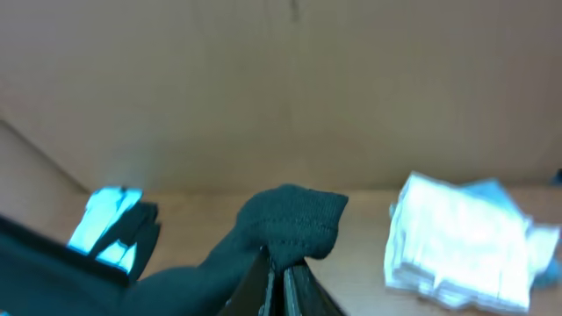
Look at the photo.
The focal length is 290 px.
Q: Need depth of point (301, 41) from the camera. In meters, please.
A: 0.541 meters
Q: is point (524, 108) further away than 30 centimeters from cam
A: yes
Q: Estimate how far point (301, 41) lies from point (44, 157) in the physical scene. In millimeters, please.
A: 1003 millimeters
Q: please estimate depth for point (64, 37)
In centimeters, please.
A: 59.6 centimeters
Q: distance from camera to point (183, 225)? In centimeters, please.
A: 87.6 centimeters
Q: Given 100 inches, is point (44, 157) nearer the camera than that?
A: yes
